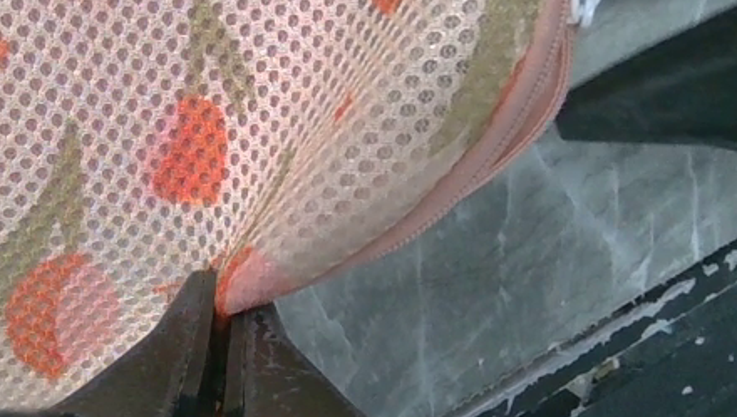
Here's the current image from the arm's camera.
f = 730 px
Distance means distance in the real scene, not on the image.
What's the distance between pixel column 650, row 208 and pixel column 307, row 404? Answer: Best guess: 164 mm.
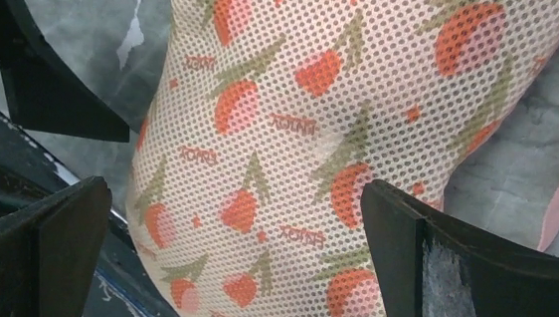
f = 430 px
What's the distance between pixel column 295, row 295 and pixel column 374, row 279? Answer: Best guess: 41 mm.
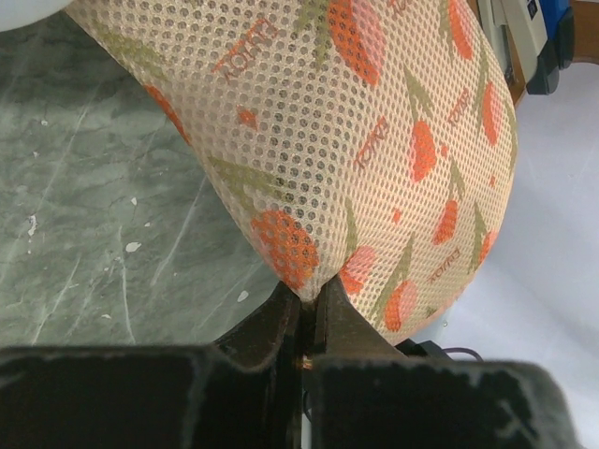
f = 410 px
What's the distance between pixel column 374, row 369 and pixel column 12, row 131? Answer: Best guess: 205 mm.
